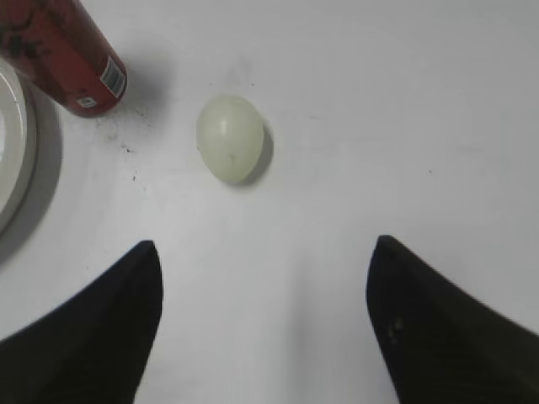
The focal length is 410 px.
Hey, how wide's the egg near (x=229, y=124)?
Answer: 4.4 cm
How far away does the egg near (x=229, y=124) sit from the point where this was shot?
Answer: 26.2 cm
